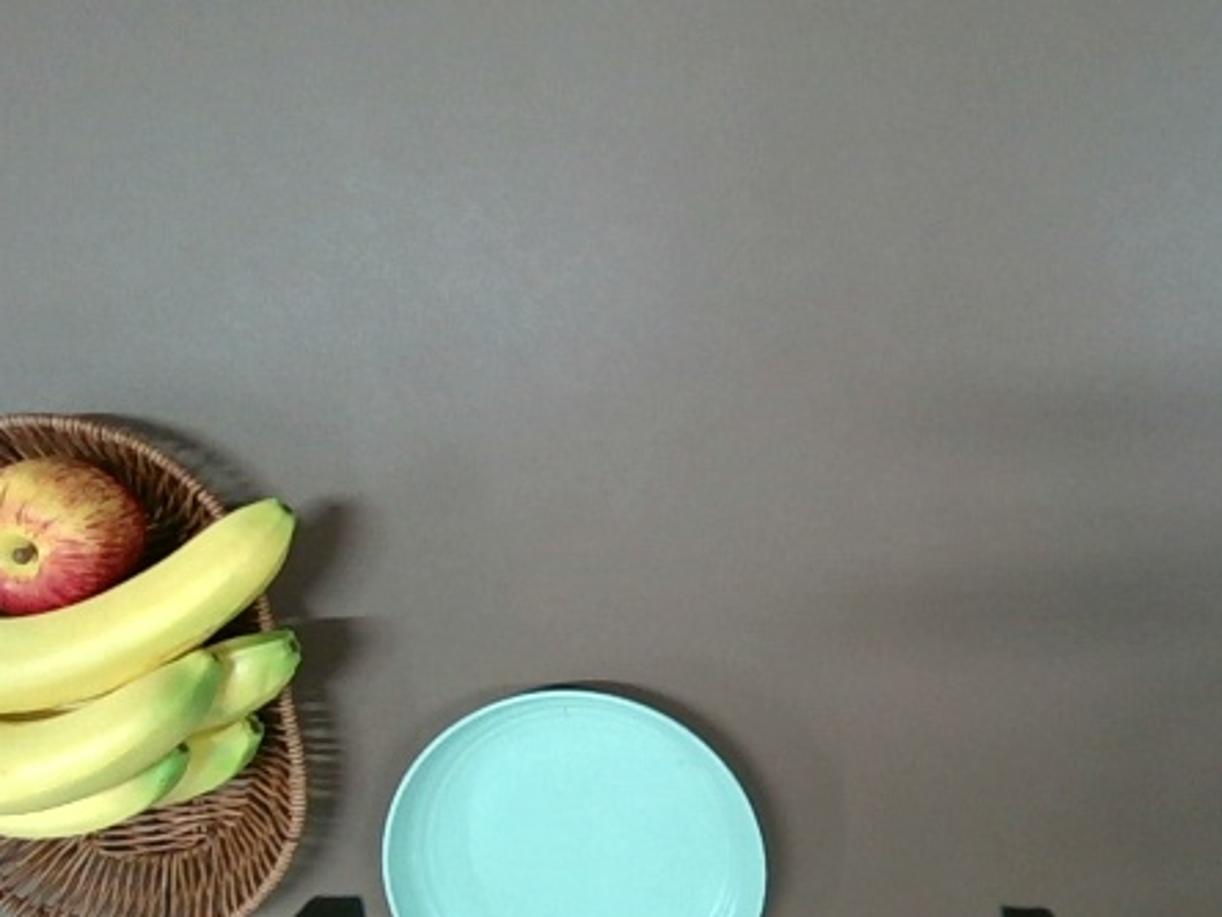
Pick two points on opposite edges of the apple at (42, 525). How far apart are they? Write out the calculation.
Real size ≈ 6.6 cm
Edge pixels: (12, 464), (80, 599)
Size in the image = √((80 − 12)² + (599 − 464)²) = 151 px
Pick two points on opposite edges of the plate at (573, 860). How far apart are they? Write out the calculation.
Real size ≈ 19.9 cm
Edge pixels: (383, 864), (763, 864)
Size in the image = 763 − 383 = 380 px
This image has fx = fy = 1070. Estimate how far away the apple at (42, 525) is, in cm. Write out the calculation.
Distance = focal length × real size ÷ size in the image = 1070 × 6.6 ÷ 151 = 46.8 cm
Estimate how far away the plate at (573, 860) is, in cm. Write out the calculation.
Distance = focal length × real size ÷ size in the image = 1070 × 19.9 ÷ 380 = 56.0 cm
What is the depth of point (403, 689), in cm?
55.7
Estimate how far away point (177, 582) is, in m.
0.469
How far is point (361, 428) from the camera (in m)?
0.529
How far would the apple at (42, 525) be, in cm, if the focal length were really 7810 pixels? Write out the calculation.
Distance = focal length × real size ÷ size in the image = 7810 × 6.6 ÷ 151 = 341.4 cm
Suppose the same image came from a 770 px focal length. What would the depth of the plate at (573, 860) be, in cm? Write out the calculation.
Distance = focal length × real size ÷ size in the image = 770 × 19.9 ÷ 380 = 40.3 cm
